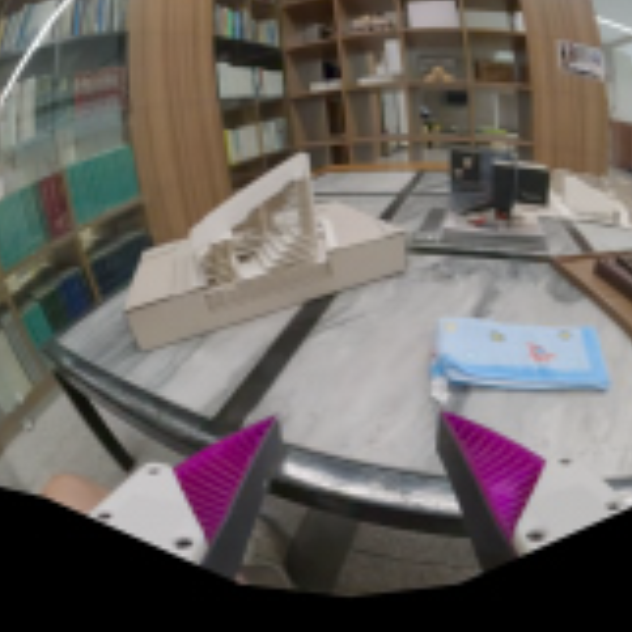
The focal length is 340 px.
depth to the grey round table at (x=343, y=378) (cm):
45
depth to the monitor at (x=500, y=182) (cm):
73
depth to the white architectural model at (x=257, y=253) (cm):
65
depth to the light blue folded towel at (x=524, y=355) (cm):
40
depth to pixel (x=312, y=64) (cm):
300
depth to pixel (x=312, y=312) (cm):
61
the monitor at (x=500, y=182) ↔ the white architectural model at (x=257, y=253) distance (cm):
62
